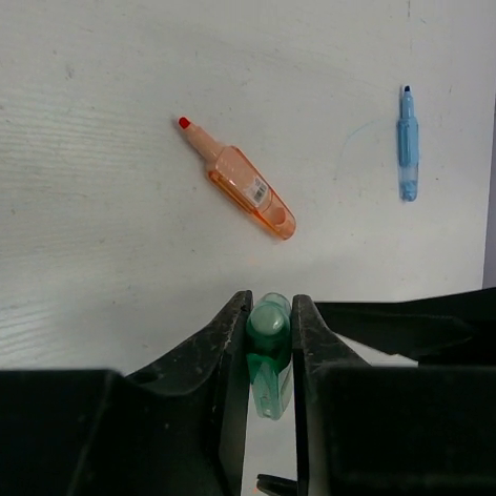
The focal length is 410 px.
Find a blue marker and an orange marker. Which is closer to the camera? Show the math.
Blue marker: pixel (407, 125), depth ≈ 41.4 cm
Orange marker: pixel (231, 172), depth ≈ 25.9 cm
Depths: 25.9 < 41.4
Closer to the camera: orange marker
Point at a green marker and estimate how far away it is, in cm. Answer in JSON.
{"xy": [269, 351], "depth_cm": 11.7}
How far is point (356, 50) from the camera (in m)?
0.36
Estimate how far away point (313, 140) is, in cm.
32.9
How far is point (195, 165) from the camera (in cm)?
25.4
